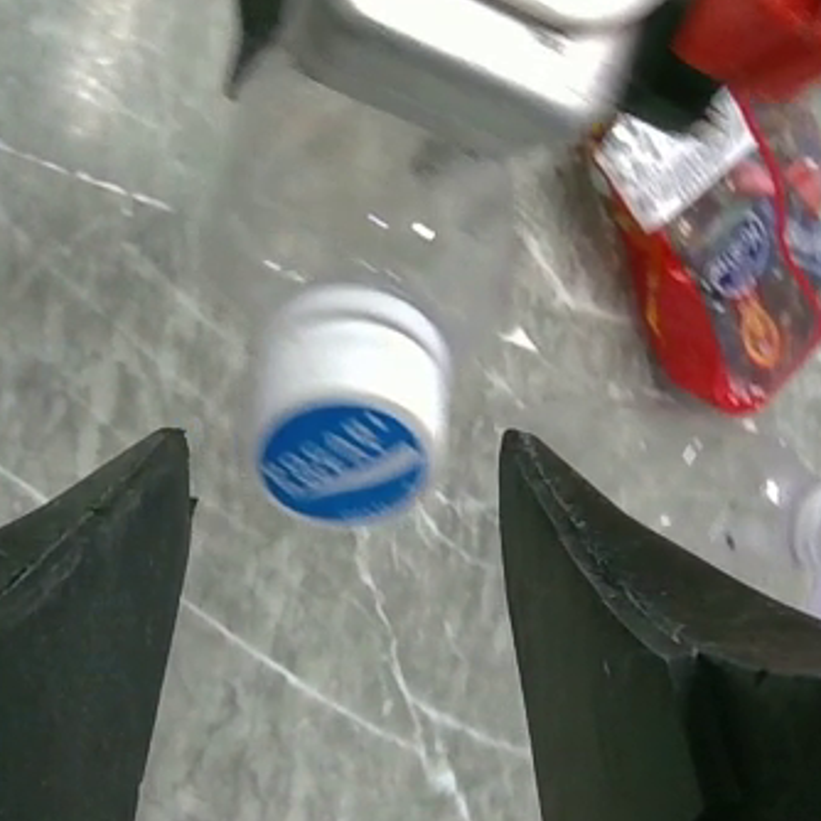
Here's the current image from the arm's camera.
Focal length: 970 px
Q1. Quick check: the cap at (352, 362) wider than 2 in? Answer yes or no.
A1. no

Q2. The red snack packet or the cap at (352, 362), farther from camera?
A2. the red snack packet

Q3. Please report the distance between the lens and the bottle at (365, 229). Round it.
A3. 6 in

